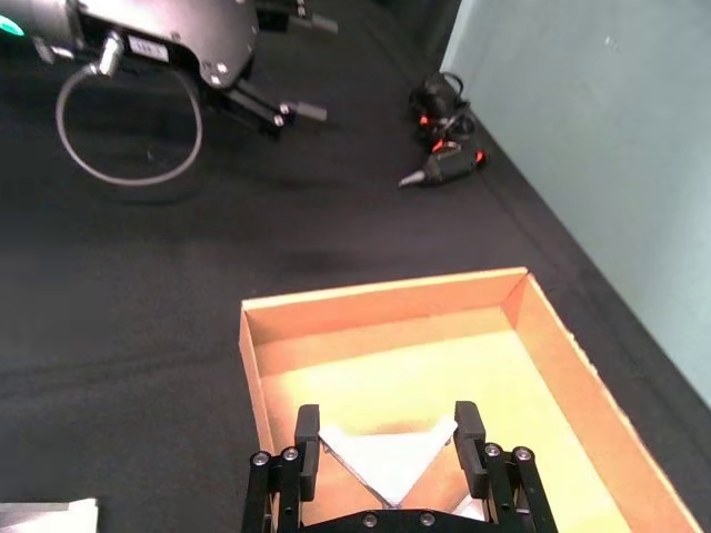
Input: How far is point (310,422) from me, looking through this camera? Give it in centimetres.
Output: Approximately 15.1 centimetres
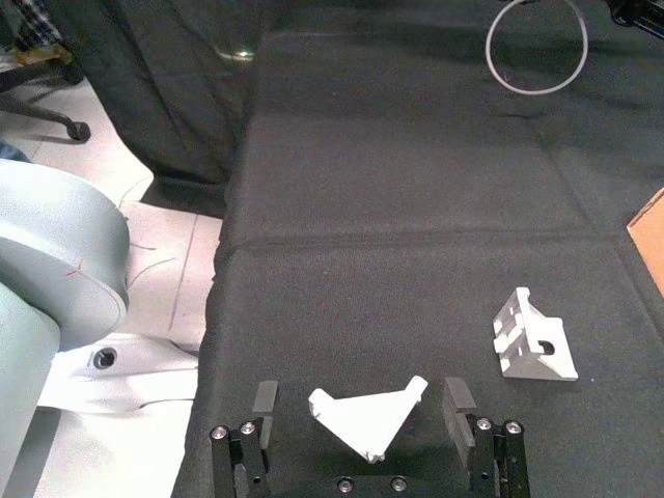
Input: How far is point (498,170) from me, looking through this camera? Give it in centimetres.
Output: Approximately 31.3 centimetres
